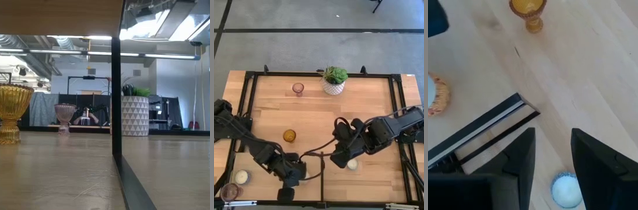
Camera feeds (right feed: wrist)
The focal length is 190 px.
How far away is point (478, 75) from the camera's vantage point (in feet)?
0.880

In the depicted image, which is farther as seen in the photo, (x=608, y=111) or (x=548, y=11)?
(x=548, y=11)

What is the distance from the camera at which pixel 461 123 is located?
26.4cm

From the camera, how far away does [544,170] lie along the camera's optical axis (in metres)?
0.382

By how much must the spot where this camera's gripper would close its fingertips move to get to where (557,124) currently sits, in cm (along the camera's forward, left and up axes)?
(28.1, -3.8, -2.2)

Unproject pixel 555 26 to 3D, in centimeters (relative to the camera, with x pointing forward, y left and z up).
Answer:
(41.6, -5.0, 17.4)

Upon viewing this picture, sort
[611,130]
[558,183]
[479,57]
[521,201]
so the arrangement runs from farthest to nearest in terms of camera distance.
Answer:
[611,130] > [558,183] > [479,57] > [521,201]

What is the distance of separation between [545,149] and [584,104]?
12.3cm

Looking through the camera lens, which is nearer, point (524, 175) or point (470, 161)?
point (524, 175)

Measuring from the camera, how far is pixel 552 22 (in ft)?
1.370

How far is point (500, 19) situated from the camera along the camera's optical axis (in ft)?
1.433

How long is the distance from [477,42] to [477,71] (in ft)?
0.144

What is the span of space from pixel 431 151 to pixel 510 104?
0.112 meters

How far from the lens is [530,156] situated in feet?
0.272

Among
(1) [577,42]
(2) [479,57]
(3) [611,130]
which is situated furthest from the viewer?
(1) [577,42]

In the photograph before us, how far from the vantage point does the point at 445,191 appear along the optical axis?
0.035m

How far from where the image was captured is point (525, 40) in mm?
422

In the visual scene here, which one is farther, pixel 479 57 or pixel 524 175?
pixel 479 57

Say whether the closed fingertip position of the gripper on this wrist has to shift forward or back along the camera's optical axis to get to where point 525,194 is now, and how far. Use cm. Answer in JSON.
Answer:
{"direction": "back", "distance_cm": 3.6}

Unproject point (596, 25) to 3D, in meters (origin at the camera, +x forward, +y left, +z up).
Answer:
(0.402, -0.138, 0.172)

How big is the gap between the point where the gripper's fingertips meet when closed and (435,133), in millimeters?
219

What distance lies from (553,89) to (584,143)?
1.055ft

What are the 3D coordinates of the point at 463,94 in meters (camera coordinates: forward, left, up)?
(0.268, 0.097, 0.014)

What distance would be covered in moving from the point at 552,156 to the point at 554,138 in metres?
0.037

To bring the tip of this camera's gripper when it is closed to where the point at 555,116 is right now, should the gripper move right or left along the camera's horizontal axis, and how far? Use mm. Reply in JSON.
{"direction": "right", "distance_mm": 35}

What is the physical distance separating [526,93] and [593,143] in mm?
330

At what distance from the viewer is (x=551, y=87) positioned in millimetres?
401
